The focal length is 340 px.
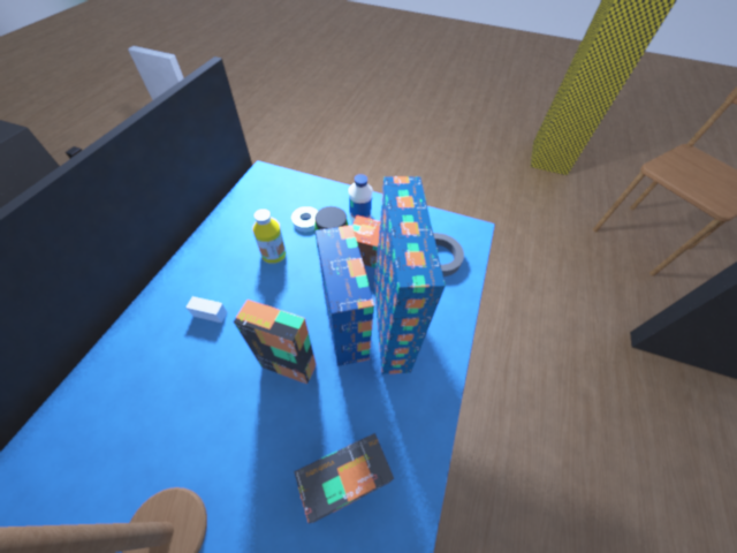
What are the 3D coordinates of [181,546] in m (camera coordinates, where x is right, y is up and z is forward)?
(-0.260, -0.375, 0.473)

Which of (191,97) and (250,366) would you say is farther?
(191,97)

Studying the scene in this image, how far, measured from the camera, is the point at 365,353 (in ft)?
2.036

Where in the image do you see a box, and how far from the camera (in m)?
[342,477], 0.475 m

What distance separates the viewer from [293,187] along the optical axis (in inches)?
36.41

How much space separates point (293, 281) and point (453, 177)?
186.8 centimetres

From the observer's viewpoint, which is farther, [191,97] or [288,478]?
[191,97]

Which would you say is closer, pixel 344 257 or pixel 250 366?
pixel 344 257

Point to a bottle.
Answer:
(268, 237)

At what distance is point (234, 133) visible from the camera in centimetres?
89.7

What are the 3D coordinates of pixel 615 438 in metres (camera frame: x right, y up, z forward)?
(1.018, -0.666, 1.405)

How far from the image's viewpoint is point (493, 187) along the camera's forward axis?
228.2 centimetres

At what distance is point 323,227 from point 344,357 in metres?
0.267

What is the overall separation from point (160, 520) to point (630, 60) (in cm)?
258.1

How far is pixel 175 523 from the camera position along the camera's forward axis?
0.488 metres

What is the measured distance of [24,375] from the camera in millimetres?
572

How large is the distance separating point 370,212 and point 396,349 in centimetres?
40.7

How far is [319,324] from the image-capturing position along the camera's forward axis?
69.2 centimetres

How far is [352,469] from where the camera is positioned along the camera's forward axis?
0.481 m
